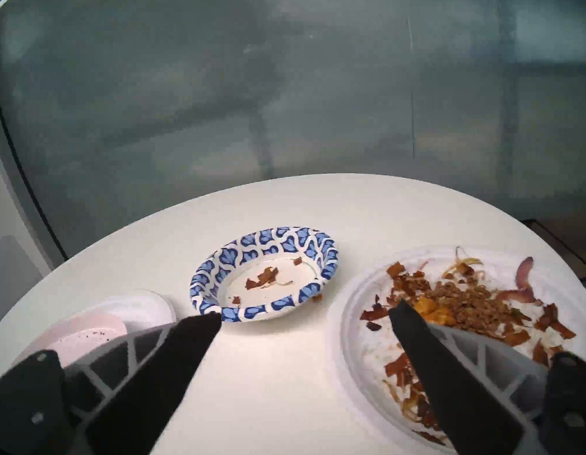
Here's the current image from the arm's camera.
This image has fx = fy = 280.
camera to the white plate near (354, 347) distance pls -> About 24.7 centimetres
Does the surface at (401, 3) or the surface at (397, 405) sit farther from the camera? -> The surface at (401, 3)
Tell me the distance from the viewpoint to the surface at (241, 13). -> About 67.2 centimetres
